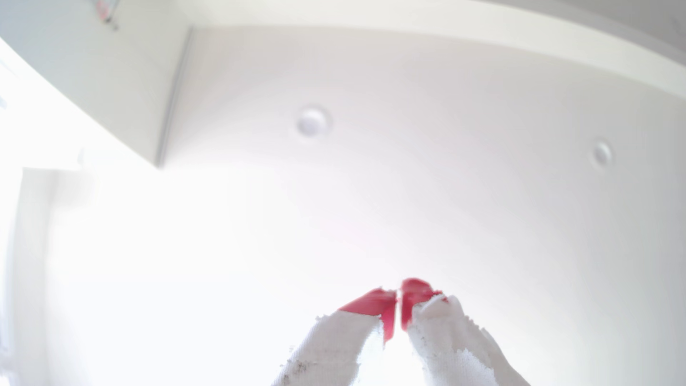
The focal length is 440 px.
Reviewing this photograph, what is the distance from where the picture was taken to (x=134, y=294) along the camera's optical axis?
2.295 ft

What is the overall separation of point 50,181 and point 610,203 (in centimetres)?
117.8

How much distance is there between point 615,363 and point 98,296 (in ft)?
3.394

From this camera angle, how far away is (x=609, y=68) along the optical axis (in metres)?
0.778

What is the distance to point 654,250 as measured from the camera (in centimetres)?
72.2

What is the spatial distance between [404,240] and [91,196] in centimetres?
61.7

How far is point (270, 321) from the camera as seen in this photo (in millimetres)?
695

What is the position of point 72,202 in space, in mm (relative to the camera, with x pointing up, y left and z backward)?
(-1, 597, -726)

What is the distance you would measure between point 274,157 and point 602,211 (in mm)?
620

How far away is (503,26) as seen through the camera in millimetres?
730

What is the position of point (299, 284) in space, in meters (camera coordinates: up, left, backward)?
(-0.134, 0.099, -0.706)

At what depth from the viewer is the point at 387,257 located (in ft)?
2.346

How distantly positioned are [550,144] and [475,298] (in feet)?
1.047

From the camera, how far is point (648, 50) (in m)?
0.678

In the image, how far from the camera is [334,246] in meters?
0.717

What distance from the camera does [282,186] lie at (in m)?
0.732

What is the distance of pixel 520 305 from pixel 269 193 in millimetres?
471

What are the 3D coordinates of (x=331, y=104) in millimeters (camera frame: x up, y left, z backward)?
(171, 50, -757)
